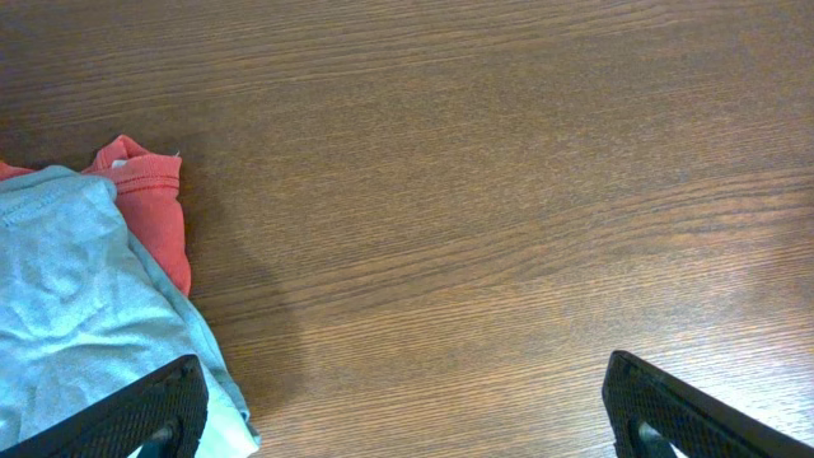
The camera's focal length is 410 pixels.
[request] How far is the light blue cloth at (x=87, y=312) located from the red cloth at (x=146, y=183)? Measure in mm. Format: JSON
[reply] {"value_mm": 83}
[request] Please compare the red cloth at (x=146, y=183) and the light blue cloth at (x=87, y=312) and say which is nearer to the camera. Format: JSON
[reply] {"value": "light blue cloth"}
